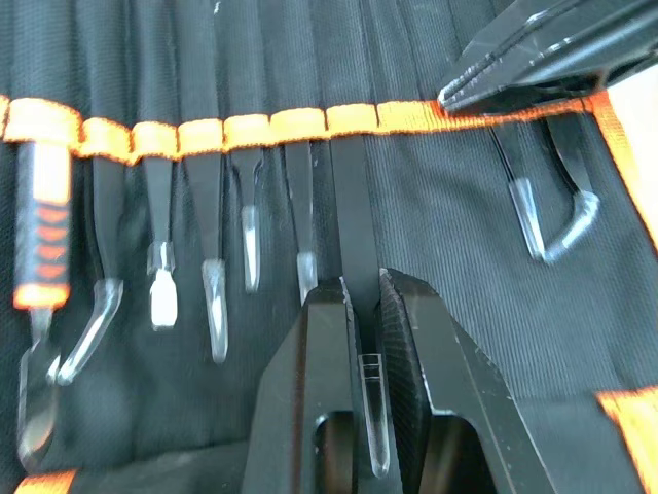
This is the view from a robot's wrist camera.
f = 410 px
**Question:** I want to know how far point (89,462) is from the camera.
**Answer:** 9.1 centimetres

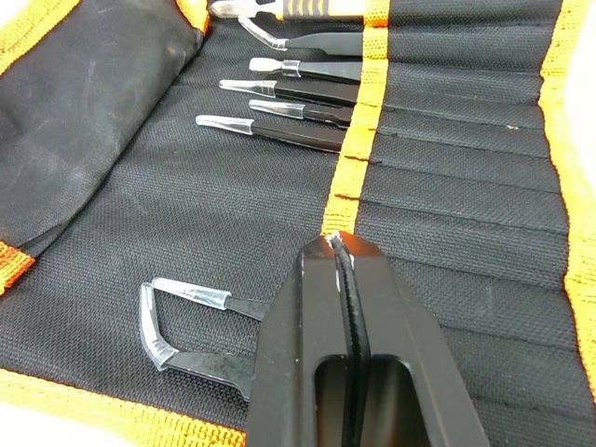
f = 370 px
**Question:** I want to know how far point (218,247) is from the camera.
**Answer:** 11.0 centimetres

